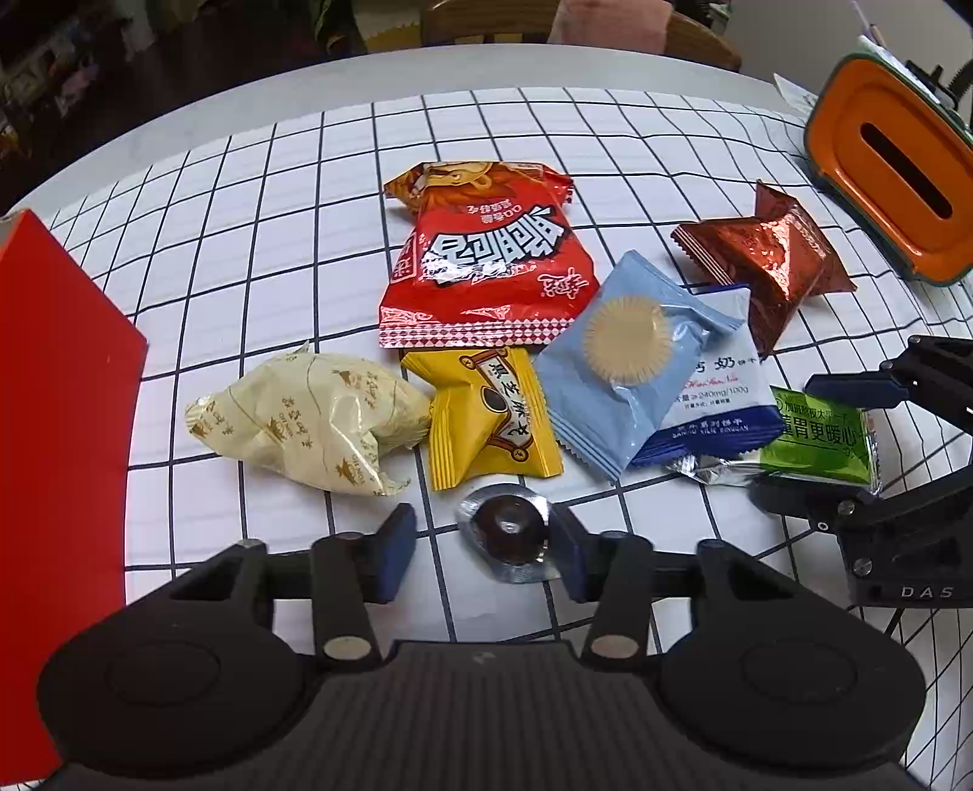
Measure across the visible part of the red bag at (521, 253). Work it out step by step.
Actual size ≈ 8.2 cm
Edge pixels: (398, 255), (588, 253)
Size in pixels = sqrt((588 - 398)^2 + (255 - 253)^2) = 190 px
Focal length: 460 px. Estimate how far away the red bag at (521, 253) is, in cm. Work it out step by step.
Depth = focal length * actual size / size in pixels = 460 * 8.2 / 190 = 19.9 cm
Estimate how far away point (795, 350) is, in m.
0.21
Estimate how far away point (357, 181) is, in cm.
24.4
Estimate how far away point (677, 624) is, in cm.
15.4
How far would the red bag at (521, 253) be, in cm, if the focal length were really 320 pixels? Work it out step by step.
Depth = focal length * actual size / size in pixels = 320 * 8.2 / 190 = 13.8 cm
